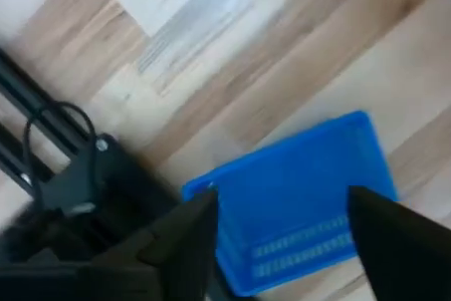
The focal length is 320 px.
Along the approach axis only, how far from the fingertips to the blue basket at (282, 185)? About 0.181 meters.
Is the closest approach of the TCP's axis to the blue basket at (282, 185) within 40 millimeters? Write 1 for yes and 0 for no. 0
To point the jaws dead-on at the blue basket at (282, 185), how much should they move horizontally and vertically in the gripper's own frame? 0.018 meters right / 0.087 meters down.
